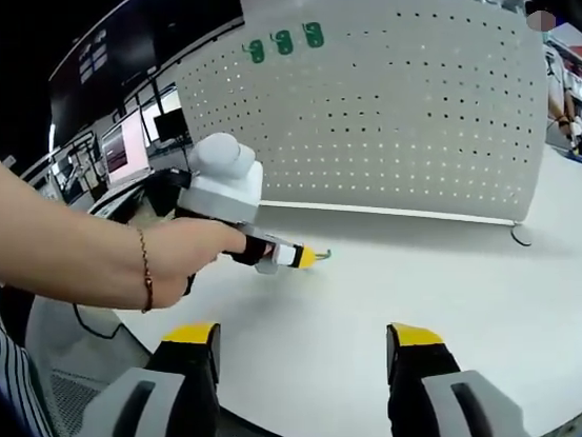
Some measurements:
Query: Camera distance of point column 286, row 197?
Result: 18.1 inches, roughly.
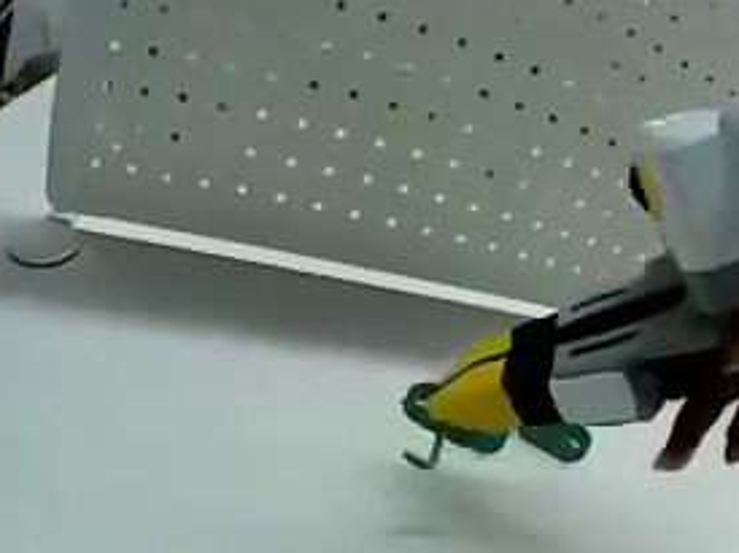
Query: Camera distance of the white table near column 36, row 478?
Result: 7.9 inches, roughly.
